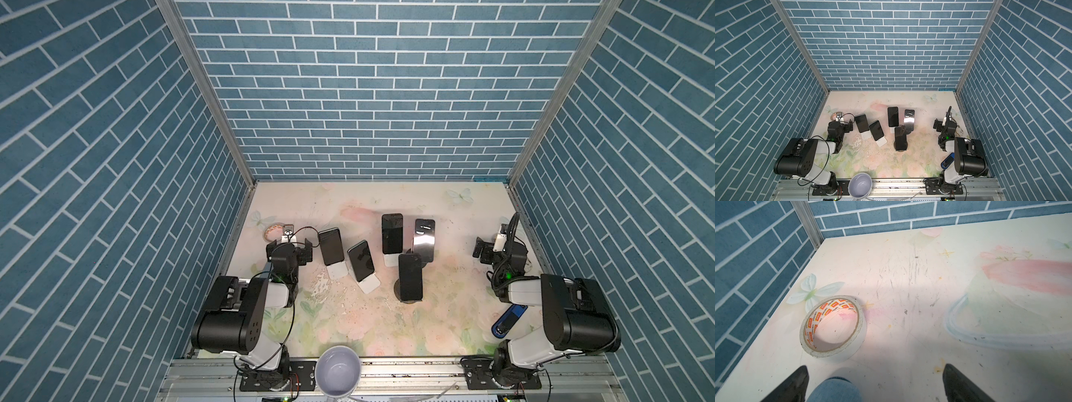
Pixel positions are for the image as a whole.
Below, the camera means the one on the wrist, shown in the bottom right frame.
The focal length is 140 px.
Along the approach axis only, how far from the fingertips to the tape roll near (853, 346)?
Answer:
around 6.7 centimeters
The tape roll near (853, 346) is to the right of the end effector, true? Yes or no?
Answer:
no
